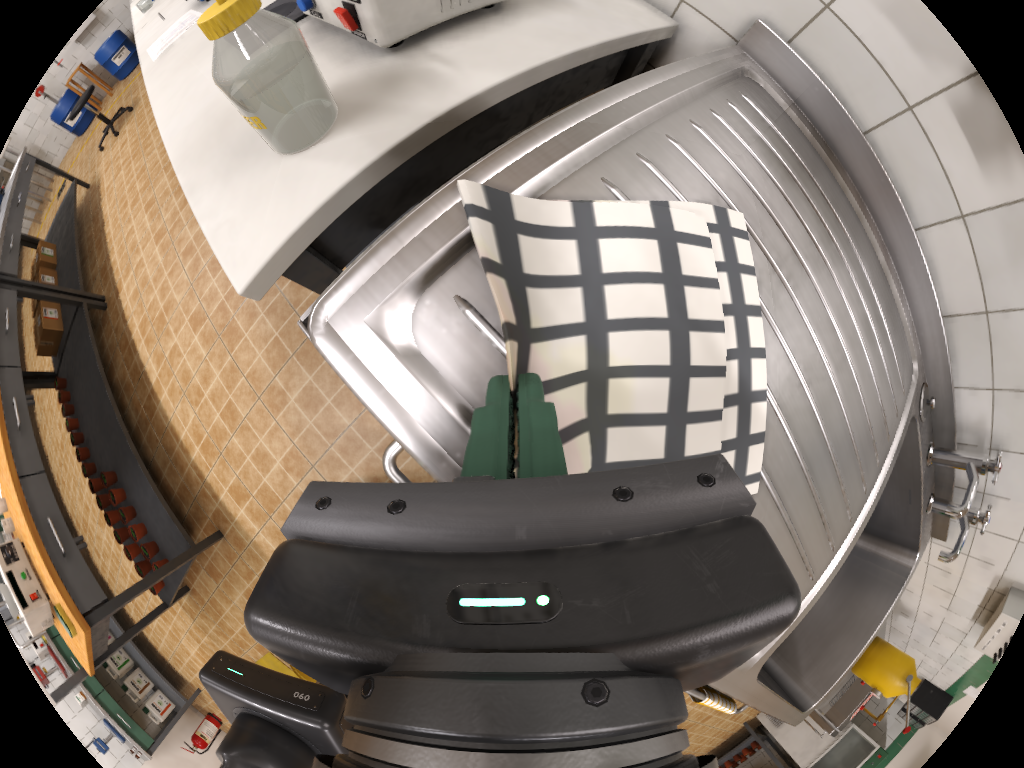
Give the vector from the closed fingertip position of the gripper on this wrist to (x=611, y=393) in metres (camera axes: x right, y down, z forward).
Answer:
(0.059, 0.002, 0.038)

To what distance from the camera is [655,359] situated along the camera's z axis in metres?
0.205

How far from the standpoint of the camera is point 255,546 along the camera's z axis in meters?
1.015

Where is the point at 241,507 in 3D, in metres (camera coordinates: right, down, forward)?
(-1.107, 0.506, 1.008)

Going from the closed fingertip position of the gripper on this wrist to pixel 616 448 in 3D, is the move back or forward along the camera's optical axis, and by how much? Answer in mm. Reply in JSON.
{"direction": "forward", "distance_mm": 39}

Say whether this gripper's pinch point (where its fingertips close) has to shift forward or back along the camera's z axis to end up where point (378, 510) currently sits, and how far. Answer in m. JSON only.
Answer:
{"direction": "back", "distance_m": 0.094}

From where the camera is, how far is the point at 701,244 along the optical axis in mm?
206

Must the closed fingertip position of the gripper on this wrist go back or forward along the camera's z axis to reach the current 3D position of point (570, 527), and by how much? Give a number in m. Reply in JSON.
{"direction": "back", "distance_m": 0.102}

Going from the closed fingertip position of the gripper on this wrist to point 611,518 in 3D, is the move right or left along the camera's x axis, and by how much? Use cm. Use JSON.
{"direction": "right", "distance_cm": 1.8}

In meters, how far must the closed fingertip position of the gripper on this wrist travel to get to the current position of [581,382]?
0.051

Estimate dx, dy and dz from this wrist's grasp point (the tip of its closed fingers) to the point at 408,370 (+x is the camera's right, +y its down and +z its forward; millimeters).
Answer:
(-62, -12, 25)

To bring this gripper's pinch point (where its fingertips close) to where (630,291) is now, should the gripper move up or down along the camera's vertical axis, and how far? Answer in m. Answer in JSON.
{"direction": "up", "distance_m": 0.063}

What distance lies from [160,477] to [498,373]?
1.908 metres

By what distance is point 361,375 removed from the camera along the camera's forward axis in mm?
184

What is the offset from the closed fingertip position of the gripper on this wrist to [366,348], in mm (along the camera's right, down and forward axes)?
(-88, -25, 22)

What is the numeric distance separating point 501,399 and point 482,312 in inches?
3.09

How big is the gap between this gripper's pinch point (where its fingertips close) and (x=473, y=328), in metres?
0.056

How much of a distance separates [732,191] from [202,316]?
1.665 meters

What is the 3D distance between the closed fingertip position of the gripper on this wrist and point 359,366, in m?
0.095

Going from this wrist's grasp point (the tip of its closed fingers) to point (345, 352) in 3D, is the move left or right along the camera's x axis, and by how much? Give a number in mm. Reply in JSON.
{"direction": "left", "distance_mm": 101}
